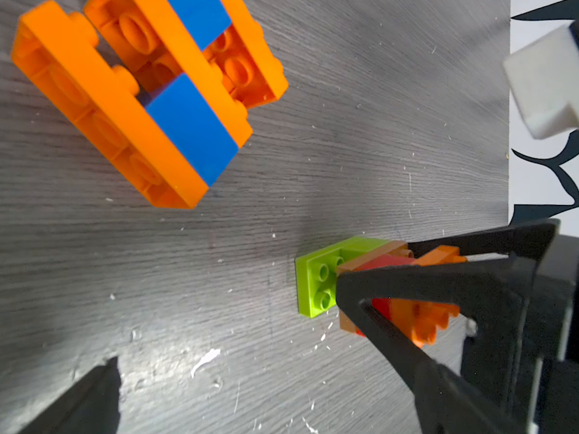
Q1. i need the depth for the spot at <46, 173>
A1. about 3.9 in

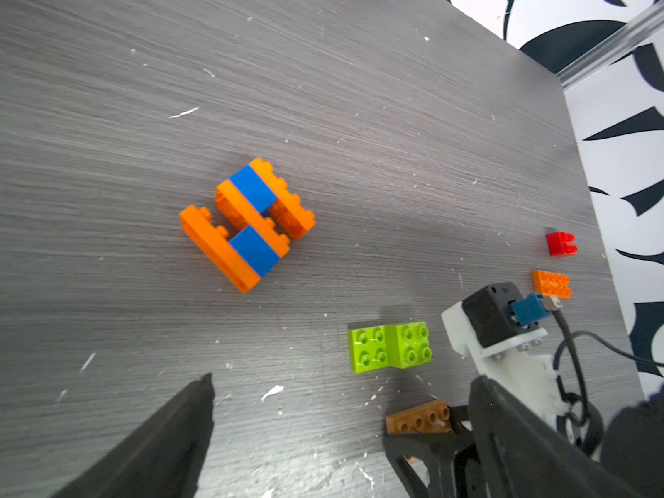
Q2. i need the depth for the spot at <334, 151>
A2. about 11.1 in

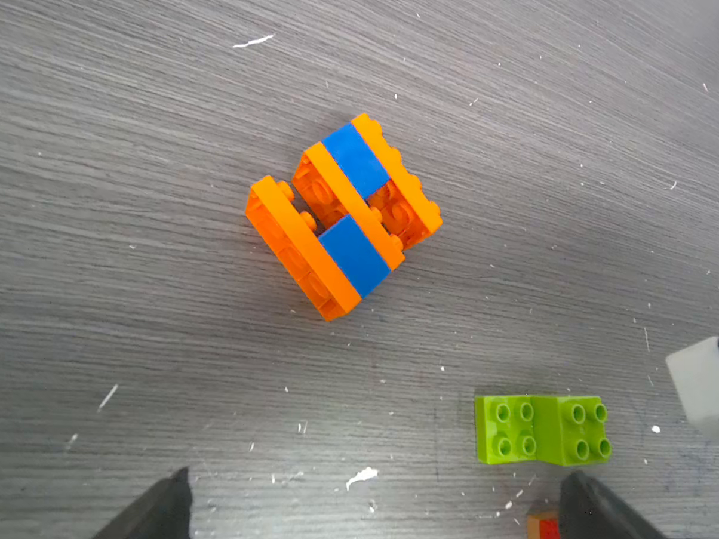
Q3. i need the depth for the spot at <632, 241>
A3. about 11.7 in

